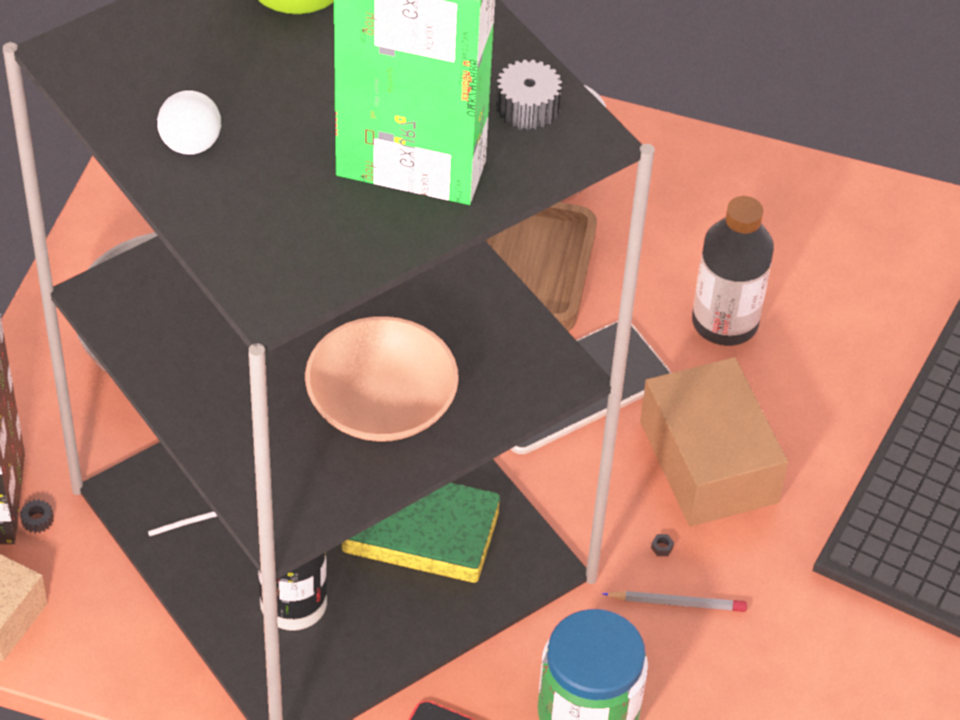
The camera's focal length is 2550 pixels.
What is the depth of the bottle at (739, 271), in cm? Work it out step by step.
Real size ≈ 5.8 cm
Endpoints: (700, 265), (768, 276)
Size in pixels = sqrt((768 - 700)^2 + (276 - 265)^2) = 69 px
Distance from the camera = focal length * real size / size in pixels = 2550 * 5.8 / 69 = 214.3 cm
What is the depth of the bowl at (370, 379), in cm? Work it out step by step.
Real size ≈ 10.7 cm
Endpoints: (306, 379), (457, 379)
Size in pixels = 457 - 306 = 151 px
Distance from the camera = focal length * real size / size in pixels = 2550 * 10.7 / 151 = 180.7 cm
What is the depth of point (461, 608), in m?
2.02
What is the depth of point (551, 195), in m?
1.62
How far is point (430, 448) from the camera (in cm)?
180.2
